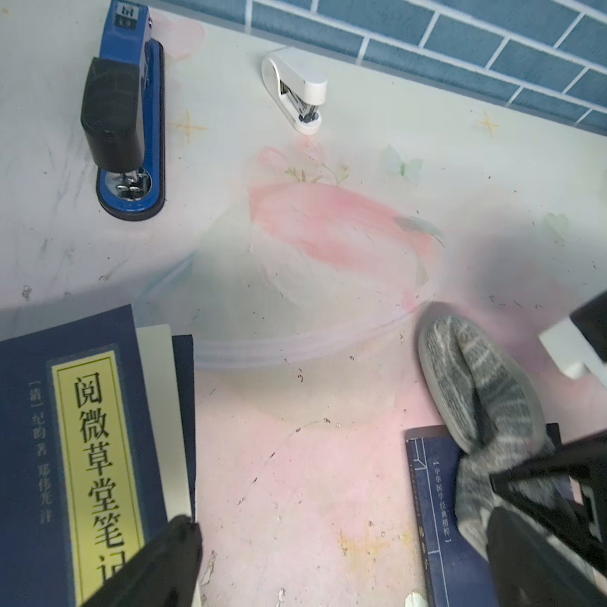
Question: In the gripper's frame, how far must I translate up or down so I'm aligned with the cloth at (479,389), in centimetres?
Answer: The TCP, moving up or down in the gripper frame to center on the cloth at (479,389), needs to go 7.1 centimeters down.

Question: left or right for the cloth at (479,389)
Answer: The answer is right.

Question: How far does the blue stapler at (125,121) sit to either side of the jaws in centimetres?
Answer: Best guess: 12.4 centimeters to the left.

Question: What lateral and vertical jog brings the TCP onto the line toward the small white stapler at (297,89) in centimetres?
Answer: Translate 3.7 centimeters to the left and 12.2 centimeters up.

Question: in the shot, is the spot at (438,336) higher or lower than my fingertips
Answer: In the shot, the spot at (438,336) appears higher than the fingertips.

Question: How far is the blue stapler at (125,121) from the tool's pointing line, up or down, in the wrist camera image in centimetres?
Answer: Go 9.7 centimeters up.

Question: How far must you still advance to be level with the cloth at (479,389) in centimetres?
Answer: 14.7 centimeters.

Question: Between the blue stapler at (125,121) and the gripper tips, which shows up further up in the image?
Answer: The blue stapler at (125,121) is further up in the image.

